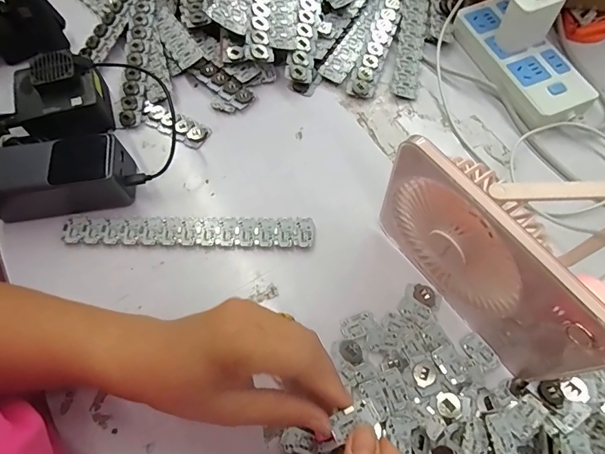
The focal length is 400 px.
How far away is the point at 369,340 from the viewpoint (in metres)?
0.326

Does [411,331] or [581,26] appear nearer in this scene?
[411,331]

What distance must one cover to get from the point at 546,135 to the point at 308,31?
0.912ft

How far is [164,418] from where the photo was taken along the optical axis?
1.040 ft

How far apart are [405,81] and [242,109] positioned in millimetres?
180

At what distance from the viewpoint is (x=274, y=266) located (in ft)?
1.191

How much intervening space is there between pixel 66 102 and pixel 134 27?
13.4cm

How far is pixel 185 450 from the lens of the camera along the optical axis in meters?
0.308

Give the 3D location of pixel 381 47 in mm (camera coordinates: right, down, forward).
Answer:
(90, -202, 454)

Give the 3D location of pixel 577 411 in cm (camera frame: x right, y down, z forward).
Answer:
(20.2, 13.5, 28.5)

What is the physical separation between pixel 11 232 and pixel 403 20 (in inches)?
18.72

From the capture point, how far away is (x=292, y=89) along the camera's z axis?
1.489ft

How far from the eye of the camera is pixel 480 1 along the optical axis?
456mm

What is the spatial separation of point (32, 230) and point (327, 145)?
0.304 meters

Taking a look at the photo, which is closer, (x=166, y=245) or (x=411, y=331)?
(x=411, y=331)

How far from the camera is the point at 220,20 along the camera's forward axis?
444mm

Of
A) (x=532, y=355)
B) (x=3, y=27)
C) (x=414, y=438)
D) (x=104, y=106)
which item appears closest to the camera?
(x=414, y=438)

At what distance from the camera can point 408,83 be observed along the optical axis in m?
0.439

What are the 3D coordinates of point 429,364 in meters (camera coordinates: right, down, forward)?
(0.101, 0.109, 0.312)

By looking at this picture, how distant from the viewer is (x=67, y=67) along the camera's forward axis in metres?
0.407

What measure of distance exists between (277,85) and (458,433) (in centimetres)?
38.2

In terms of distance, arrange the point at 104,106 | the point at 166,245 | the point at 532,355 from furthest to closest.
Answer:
the point at 104,106, the point at 166,245, the point at 532,355

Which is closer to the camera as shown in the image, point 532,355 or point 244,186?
point 532,355
